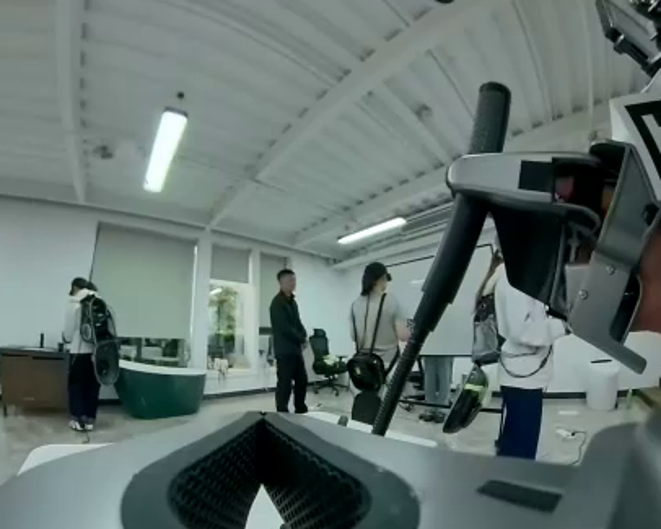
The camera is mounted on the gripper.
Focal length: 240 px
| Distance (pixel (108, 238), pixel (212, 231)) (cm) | 169 |
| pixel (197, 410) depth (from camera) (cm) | 244 |
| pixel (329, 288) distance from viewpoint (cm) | 560 |
